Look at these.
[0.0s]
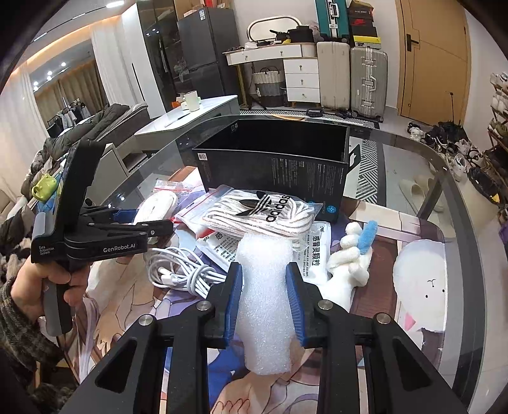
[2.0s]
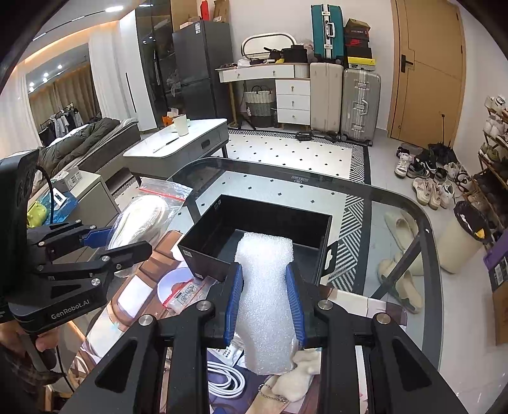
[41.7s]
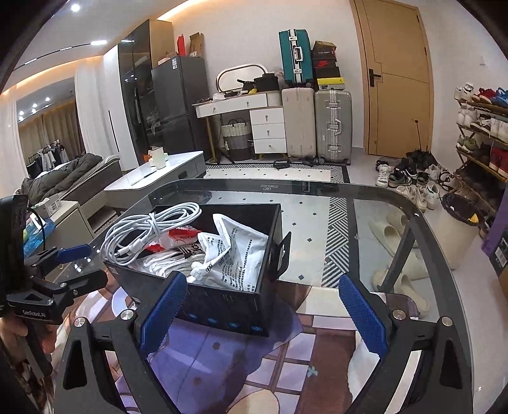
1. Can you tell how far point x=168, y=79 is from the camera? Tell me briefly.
The distance between the lens and point x=168, y=79 is 161.5 cm.
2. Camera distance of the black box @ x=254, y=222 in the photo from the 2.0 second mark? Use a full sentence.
The estimated depth of the black box @ x=254, y=222 in the photo from the 2.0 second mark from the camera is 32.1 cm.
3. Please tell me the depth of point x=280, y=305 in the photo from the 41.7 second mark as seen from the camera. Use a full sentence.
Point x=280, y=305 in the photo from the 41.7 second mark has a depth from the camera of 18.3 cm.
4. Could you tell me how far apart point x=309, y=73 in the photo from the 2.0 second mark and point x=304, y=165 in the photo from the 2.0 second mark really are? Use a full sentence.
The real-world distance between point x=309, y=73 in the photo from the 2.0 second mark and point x=304, y=165 in the photo from the 2.0 second mark is approximately 96.8 cm.
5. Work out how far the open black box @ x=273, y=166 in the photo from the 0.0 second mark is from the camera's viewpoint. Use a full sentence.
The range from the camera to the open black box @ x=273, y=166 in the photo from the 0.0 second mark is 18.8 cm.
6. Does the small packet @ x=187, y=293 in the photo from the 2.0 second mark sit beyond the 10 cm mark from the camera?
yes
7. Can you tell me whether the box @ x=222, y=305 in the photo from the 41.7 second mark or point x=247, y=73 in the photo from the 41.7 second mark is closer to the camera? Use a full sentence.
In the depth comparison of the box @ x=222, y=305 in the photo from the 41.7 second mark and point x=247, y=73 in the photo from the 41.7 second mark, the closer one is the box @ x=222, y=305 in the photo from the 41.7 second mark.
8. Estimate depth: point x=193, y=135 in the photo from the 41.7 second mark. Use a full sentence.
The depth of point x=193, y=135 in the photo from the 41.7 second mark is 200.7 cm.
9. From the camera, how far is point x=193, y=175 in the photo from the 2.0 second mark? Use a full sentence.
Point x=193, y=175 in the photo from the 2.0 second mark lies at roughly 57.0 cm from the camera.
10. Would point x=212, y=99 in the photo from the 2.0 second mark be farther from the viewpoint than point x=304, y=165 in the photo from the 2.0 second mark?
yes
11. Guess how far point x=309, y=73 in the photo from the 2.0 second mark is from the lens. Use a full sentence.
The range from the camera to point x=309, y=73 in the photo from the 2.0 second mark is 138.5 cm.
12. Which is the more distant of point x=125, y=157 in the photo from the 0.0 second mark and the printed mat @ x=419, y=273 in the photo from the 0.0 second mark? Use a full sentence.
Comparing point x=125, y=157 in the photo from the 0.0 second mark with the printed mat @ x=419, y=273 in the photo from the 0.0 second mark, the object at greater depth is point x=125, y=157 in the photo from the 0.0 second mark.
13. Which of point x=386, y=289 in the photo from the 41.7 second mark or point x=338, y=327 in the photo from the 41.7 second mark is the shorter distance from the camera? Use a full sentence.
Of point x=386, y=289 in the photo from the 41.7 second mark and point x=338, y=327 in the photo from the 41.7 second mark, nearest the camera position is point x=338, y=327 in the photo from the 41.7 second mark.
